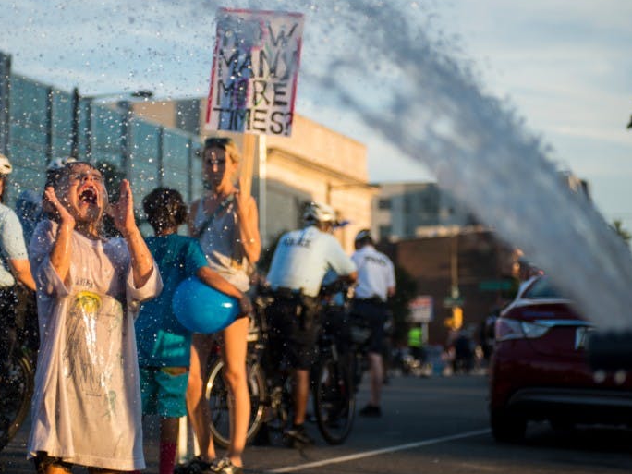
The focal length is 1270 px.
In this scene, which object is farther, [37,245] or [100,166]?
[100,166]

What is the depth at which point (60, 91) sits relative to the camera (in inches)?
378

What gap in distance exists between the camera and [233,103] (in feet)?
29.9

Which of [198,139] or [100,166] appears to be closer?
[100,166]

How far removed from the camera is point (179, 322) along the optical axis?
703 cm

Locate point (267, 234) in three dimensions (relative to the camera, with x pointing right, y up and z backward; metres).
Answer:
(-2.28, 0.13, -59.49)

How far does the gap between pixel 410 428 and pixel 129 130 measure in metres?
4.79

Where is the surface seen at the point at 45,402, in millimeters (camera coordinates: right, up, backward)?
(-939, -575, -4382)

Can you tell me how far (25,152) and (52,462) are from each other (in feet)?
18.7

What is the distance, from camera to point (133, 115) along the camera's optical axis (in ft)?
30.7

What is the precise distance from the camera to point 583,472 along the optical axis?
8.98 metres

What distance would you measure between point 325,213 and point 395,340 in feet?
167

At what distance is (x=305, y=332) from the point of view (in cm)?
986

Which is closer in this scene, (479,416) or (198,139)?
(198,139)

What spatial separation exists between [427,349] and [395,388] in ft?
102

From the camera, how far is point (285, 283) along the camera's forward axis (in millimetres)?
9887

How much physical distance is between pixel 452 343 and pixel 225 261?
52.5 m

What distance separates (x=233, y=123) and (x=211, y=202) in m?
1.56

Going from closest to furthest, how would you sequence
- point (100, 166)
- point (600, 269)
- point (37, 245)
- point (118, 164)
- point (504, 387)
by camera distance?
1. point (600, 269)
2. point (37, 245)
3. point (100, 166)
4. point (118, 164)
5. point (504, 387)

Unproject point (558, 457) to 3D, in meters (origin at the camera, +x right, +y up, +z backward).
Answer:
(1.89, -1.72, -9.98)

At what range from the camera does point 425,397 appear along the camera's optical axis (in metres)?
20.1

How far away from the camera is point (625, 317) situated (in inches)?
81.9

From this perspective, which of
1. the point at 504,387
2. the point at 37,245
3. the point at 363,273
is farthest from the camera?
the point at 363,273
